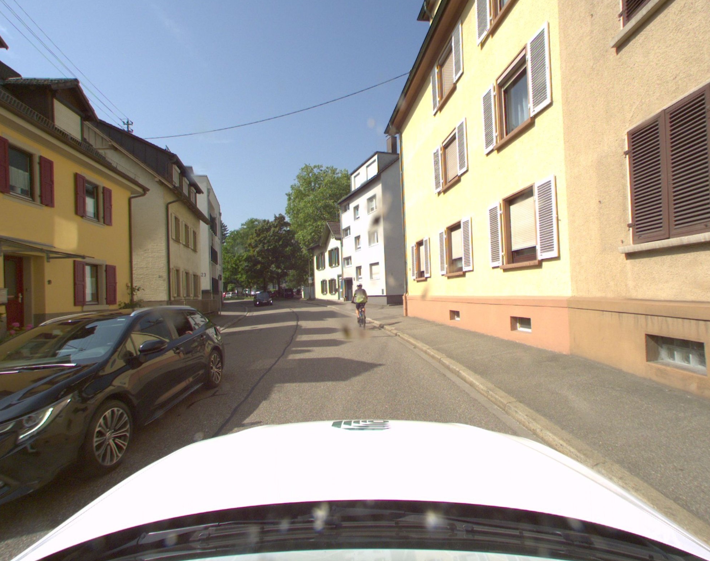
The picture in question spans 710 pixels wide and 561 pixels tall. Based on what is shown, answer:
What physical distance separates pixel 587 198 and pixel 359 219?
88.8 feet

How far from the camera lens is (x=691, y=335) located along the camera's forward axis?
384 cm

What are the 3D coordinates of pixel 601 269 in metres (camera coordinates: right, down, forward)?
(3.82, -0.16, 5.40)

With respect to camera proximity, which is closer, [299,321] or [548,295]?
[548,295]

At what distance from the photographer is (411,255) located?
15.8 metres

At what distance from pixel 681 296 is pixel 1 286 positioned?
1273cm

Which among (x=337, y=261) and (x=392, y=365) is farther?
(x=337, y=261)

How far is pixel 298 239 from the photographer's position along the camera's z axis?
55.2 meters

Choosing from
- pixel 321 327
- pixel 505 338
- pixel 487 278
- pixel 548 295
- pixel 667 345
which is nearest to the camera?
pixel 667 345

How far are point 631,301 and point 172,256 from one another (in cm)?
1868

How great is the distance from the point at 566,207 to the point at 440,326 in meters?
6.17

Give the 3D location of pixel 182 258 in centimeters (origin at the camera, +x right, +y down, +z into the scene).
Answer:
(-978, -123, 1988)

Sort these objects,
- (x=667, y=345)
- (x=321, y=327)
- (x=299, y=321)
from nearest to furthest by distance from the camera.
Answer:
(x=667, y=345) → (x=321, y=327) → (x=299, y=321)

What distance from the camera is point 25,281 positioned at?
934cm

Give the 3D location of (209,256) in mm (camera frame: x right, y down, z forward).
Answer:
(-12315, -1975, 29726)

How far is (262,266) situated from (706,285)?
5551cm

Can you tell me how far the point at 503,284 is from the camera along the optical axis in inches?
329

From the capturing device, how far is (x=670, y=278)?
4176mm

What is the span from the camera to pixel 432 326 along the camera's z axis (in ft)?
39.0

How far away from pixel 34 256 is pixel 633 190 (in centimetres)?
1329

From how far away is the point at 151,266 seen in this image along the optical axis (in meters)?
16.6

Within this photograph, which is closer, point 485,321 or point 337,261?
point 485,321

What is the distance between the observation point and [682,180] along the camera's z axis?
155 inches
